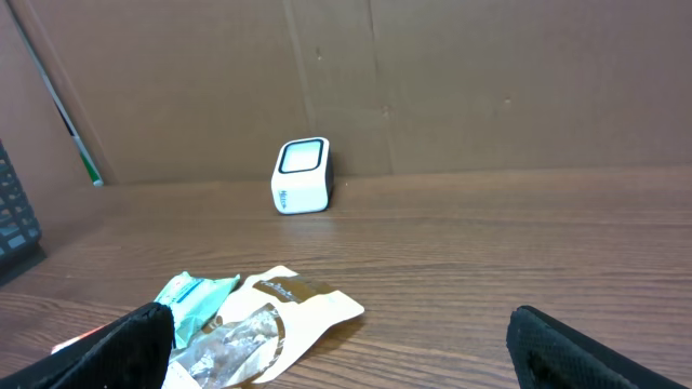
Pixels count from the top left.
**Question:** Estimate the distance from the fingertips to the teal wrapper at (193, 295). [centimetres]
**Answer:** 33.2 cm

